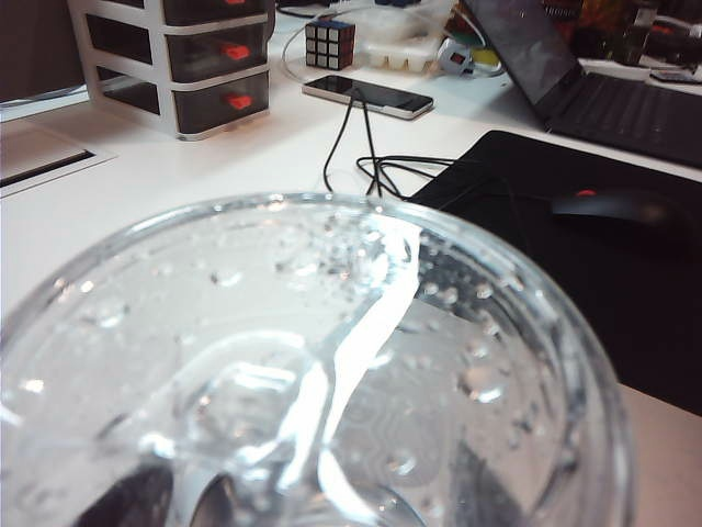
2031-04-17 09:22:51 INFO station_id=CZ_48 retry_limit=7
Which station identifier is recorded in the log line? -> The recorded station identifier is CZ_48.
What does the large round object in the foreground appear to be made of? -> It appears to be made of clear plastic or glass.
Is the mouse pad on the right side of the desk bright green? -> No, it is black.
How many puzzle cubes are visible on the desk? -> There is one puzzle cube on the desk.
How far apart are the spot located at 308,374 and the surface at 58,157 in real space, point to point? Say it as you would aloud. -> thirty-five centimetres
